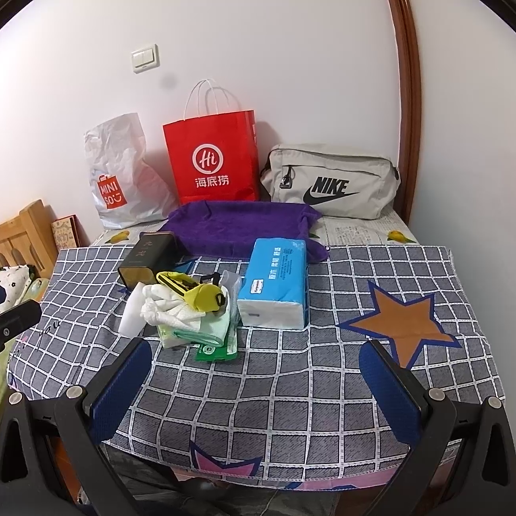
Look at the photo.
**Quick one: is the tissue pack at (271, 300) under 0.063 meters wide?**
No.

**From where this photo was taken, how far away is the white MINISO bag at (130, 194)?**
0.572 meters.

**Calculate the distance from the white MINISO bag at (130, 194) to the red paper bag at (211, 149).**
0.247 meters.

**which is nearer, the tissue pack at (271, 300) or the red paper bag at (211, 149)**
The tissue pack.

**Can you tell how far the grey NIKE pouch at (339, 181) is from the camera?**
0.555 meters.

